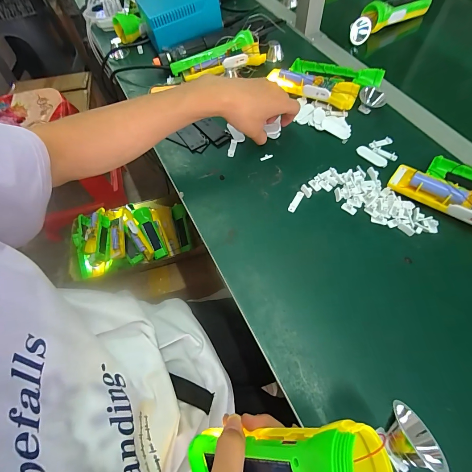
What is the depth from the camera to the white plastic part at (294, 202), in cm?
38.7
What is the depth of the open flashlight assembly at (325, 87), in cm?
48.4
